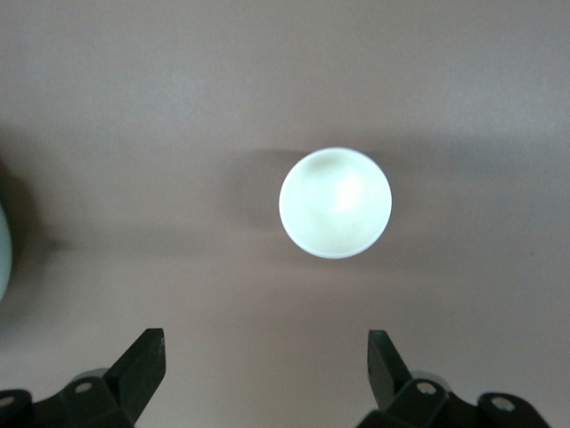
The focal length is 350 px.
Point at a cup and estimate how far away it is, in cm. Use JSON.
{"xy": [336, 201], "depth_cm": 30.6}
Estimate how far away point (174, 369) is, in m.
0.373
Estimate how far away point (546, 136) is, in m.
0.304
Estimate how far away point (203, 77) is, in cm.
29.6
